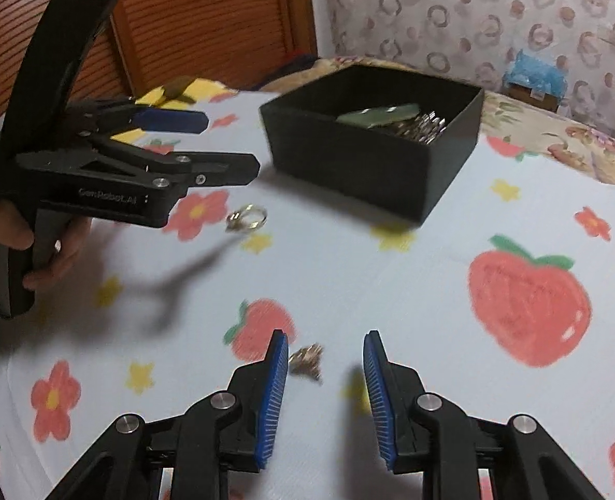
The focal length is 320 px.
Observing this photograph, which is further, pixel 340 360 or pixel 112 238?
pixel 112 238

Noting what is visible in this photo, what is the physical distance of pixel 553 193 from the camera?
0.192 meters

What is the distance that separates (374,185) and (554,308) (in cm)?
13.0

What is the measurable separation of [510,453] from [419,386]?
0.117 ft

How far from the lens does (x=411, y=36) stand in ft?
5.362

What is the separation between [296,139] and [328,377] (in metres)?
0.153

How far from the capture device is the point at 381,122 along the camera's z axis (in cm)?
22.8

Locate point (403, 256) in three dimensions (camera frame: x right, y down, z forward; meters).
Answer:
(0.053, 0.003, 0.173)

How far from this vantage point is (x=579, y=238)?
0.159 m

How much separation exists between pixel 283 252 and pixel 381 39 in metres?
2.185

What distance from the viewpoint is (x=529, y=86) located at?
49.82 inches

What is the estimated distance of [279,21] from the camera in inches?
41.82

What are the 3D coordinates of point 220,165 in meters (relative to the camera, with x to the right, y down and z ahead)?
(-0.046, -0.045, 0.160)

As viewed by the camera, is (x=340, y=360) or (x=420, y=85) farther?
(x=420, y=85)

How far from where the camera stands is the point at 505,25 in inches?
48.25

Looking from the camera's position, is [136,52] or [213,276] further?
[136,52]

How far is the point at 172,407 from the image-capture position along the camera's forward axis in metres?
0.131

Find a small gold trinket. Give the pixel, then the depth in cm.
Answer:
(307, 361), 13.9 cm
